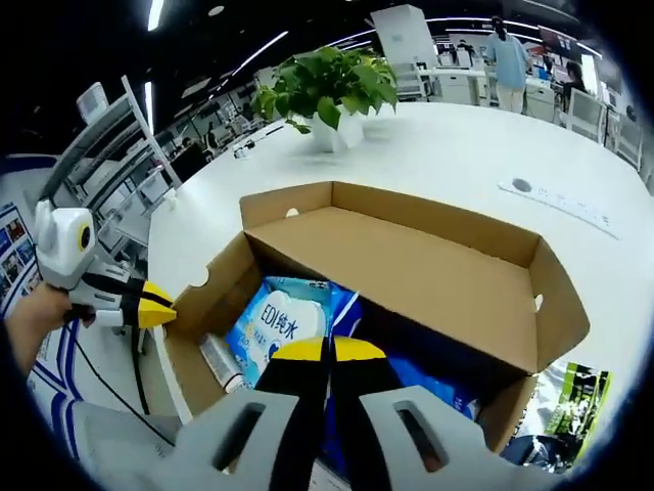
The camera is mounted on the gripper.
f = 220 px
[INFO] depth at the box at 409,256: 18.4 cm
[INFO] farther of the surface at 196,128 and the pack at 286,317: the surface at 196,128
[INFO] camera depth of the surface at 402,81: 228.8 cm
[INFO] the surface at 214,107 vs the surface at 194,370 closest: the surface at 194,370
